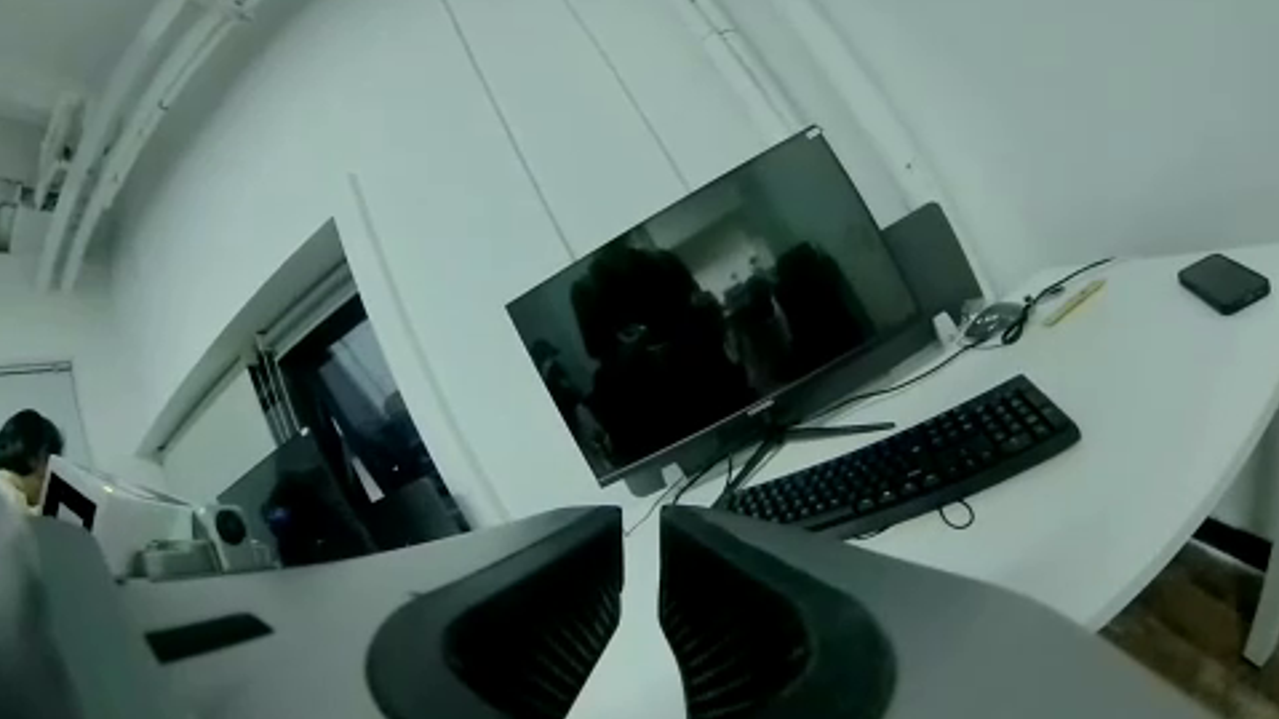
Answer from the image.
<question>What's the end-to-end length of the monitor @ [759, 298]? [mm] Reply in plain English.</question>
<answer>The true length of the monitor @ [759, 298], not its pixel size, is 632 mm.</answer>
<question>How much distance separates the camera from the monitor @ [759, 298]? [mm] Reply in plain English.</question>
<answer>Looking through the camera, the monitor @ [759, 298] is about 642 mm away.</answer>
